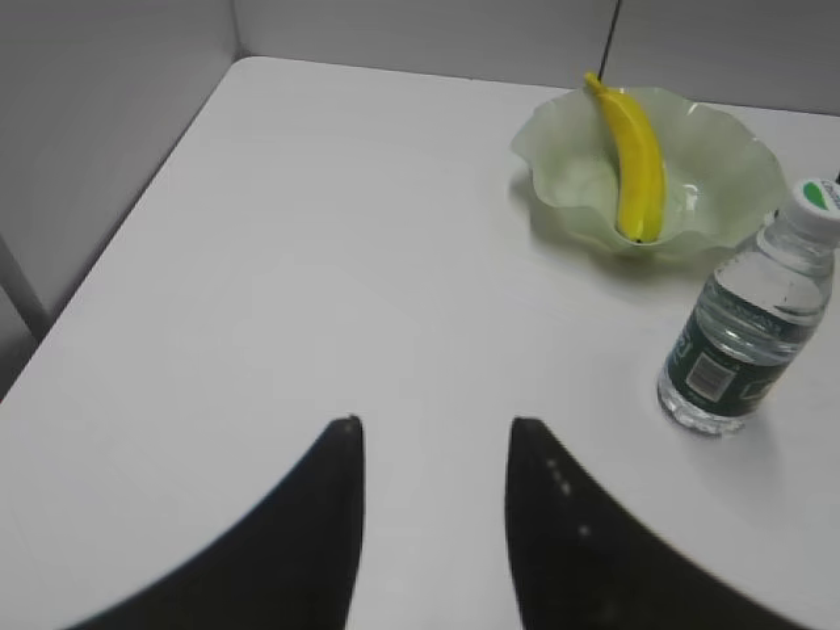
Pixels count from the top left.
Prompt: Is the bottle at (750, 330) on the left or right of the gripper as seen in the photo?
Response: right

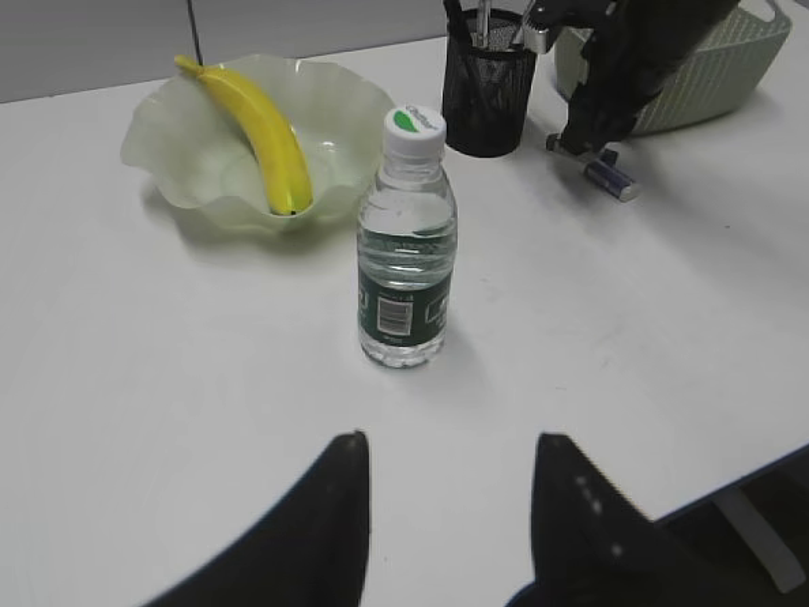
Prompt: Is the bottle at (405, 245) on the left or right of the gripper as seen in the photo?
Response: left

